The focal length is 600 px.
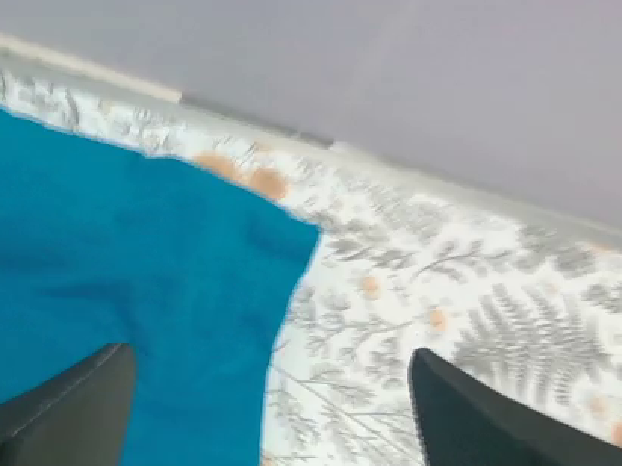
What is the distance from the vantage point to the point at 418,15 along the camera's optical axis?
1.264 feet

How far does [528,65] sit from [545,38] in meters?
0.024

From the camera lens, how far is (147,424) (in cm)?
29.1

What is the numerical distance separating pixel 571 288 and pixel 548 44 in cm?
21.7

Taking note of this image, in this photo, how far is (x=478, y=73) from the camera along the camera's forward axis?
42.6 centimetres

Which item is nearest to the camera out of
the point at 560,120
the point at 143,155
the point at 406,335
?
the point at 143,155

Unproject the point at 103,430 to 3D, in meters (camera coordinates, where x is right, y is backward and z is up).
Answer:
(-0.044, -0.121, -0.042)

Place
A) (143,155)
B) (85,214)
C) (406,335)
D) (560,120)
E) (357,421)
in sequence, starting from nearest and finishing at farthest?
(85,214) < (143,155) < (357,421) < (406,335) < (560,120)

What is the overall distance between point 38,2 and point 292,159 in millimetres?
202

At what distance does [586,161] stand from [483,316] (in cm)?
15.7

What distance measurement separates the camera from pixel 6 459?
0.253 ft

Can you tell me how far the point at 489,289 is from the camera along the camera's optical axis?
18.93 inches

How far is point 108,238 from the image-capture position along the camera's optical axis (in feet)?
1.046

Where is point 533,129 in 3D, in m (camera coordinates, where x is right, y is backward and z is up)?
(0.170, -0.473, 0.078)

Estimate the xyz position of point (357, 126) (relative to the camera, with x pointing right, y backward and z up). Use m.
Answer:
(0.037, -0.487, 0.084)

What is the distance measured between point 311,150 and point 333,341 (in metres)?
0.156

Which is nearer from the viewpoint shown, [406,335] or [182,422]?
[182,422]

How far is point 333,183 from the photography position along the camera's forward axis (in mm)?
465

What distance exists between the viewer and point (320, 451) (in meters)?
0.367

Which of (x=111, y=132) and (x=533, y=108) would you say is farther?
(x=533, y=108)

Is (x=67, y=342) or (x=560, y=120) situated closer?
(x=67, y=342)

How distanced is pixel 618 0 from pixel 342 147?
0.215 m

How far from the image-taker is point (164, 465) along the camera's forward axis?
0.287m
